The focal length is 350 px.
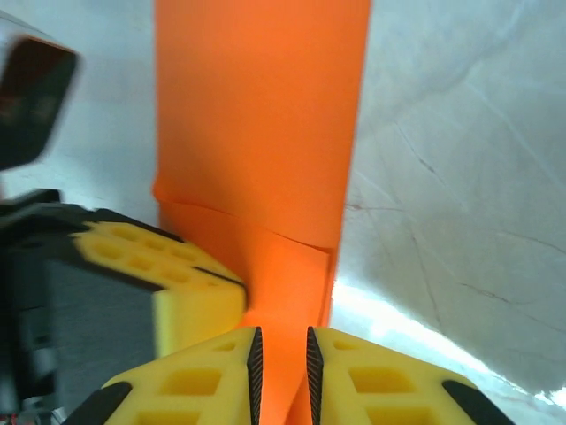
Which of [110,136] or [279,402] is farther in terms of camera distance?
[110,136]

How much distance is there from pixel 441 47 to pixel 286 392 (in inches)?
5.13

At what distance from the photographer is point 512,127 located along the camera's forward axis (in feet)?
0.259

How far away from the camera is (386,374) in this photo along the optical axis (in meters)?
0.071

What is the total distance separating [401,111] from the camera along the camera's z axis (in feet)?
0.306

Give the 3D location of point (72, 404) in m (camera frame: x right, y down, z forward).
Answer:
(-0.068, 0.063, 0.114)

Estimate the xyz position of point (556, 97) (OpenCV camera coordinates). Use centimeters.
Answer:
(5.9, -2.5, 7.3)

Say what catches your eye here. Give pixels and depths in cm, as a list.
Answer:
- paper [266, 116]: 12.0 cm

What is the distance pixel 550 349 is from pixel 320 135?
8.1 centimetres

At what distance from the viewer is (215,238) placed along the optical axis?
0.148 m

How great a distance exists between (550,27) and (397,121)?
0.036m

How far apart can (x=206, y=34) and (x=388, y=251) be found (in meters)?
0.103

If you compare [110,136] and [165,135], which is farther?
[110,136]

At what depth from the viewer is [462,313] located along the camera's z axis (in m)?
0.093

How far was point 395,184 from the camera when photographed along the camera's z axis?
0.321ft

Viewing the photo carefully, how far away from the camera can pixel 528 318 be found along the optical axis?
8.4 cm

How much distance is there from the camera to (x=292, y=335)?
0.131 m

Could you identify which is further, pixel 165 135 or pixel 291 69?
pixel 165 135
